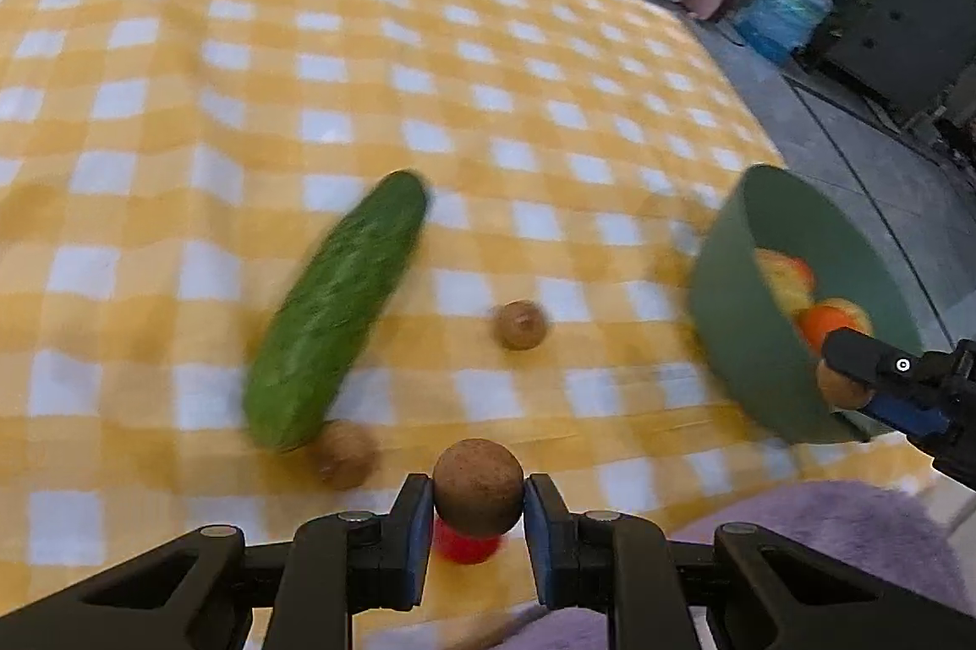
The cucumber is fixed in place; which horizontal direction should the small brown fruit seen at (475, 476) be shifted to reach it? Left
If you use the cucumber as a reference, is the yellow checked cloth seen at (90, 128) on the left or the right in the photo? Left
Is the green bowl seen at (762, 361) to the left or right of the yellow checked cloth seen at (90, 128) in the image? Right
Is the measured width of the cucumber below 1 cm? No
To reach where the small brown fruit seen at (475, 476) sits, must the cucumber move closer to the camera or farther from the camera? Closer
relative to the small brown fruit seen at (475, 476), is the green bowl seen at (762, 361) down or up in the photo Up
